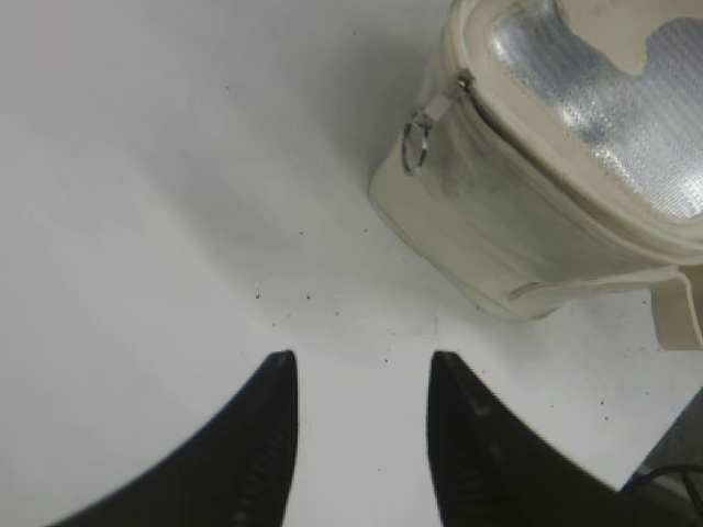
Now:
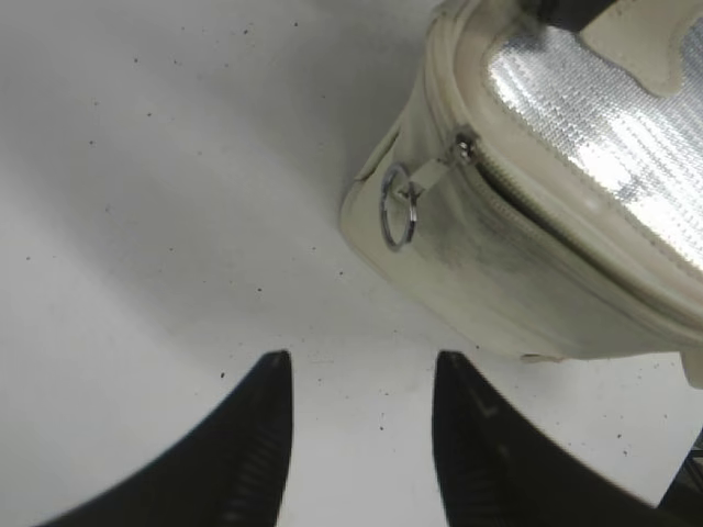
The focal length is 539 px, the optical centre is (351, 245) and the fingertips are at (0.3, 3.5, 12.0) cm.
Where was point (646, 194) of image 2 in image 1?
[606, 141]
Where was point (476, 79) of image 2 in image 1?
[480, 41]
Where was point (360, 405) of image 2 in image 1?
[370, 342]
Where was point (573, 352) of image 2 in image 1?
[544, 272]
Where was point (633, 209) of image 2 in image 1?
[593, 148]
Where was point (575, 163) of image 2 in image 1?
[550, 111]
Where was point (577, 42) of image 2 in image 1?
[563, 27]
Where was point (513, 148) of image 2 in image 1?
[502, 93]
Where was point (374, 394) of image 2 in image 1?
[382, 333]
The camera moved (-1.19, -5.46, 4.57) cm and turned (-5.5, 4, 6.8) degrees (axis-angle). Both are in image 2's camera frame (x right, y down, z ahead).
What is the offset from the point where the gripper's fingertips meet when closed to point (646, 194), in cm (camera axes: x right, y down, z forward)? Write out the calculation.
Match in image 1: (606, 141)
Lens distortion: small
With the camera's turn undone = (606, 141) rotated by (5.5, -4, -6.8) degrees = (550, 63)
Shift in y = 63 − 194 = -131 px
Pixels from centre = 63 − 245 = -182 px
Depth = (focal length × move down − pixels from centre × move ahead) / shift = (539 × (-5.46) − (-182) × 4.57) / (-131) = (-2942.94 − (-831.74)) / (-131) = -2111.2 / (-131) = 16.1 cm
Right of the camera = (x − centre x) × depth / focal length = (646 − 351) × 16.1 / 539 = 8.8 cm
Down from the camera = (y − centre y) × depth / focal length = (194 − 245) × 16.1 / 539 = -1.5 cm
From the fingertips = (right, down, depth) − fingertips = (8.8, -1.5, 16.1) − (0.3, 3.5, 12.0) = (8.5, -5.0, 4.1) cm
Between the fingers? no
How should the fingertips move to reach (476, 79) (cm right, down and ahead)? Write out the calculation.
Match in image 1: (480, 41)
Lens distortion: small
With the camera's turn undone = (480, 41) rotated by (5.5, -4, -6.8) degrees = (417, -30)
Shift in y = -30 − 79 = -109 px
Pixels from centre = -30 − 245 = -275 px
Depth = (focal length × move down − pixels from centre × move ahead) / shift = (539 × (-5.46) − (-275) × 4.57) / (-109) = (-2942.94 − (-1256.75)) / (-109) = -1686.19 / (-109) = 15.5 cm
Right of the camera = (x − centre x) × depth / focal length = (476 − 351) × 15.5 / 539 = 3.6 cm
Down from the camera = (y − centre y) × depth / focal length = (79 − 245) × 15.5 / 539 = -4.8 cm
From the fingertips = (right, down, depth) − fingertips = (3.6, -4.8, 15.5) − (0.3, 3.5, 12.0) = (3.3, -8.3, 3.5) cm
Between the fingers? no
